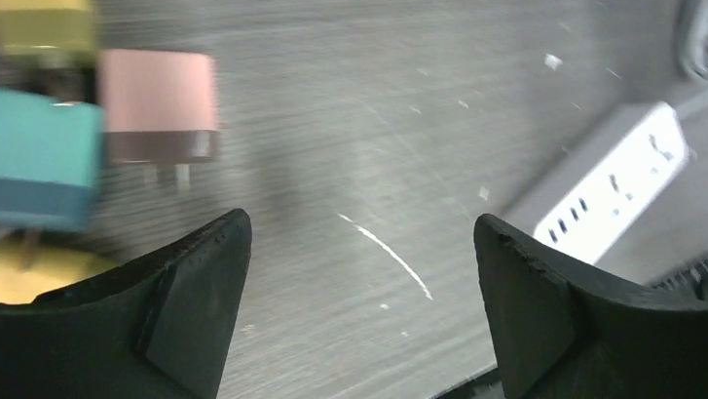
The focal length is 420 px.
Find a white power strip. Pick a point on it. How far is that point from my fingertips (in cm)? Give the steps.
Where the fingertips would meet: pixel (360, 218), depth ≈ 14.9 cm
White power strip: pixel (590, 198), depth ≈ 26.5 cm
Forward = object depth − fingertip depth = 26.5 − 14.9 = 11.6 cm
Right of the fingertips ≈ 14.4 cm
Down from the fingertips ≈ 0.2 cm
Total distance = √(forward² + right² + down²) = √(11.6² + 14.4² + 0.2²) = 18.5 cm
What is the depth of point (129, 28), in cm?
17.9
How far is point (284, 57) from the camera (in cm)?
20.8
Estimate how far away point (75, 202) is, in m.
0.145
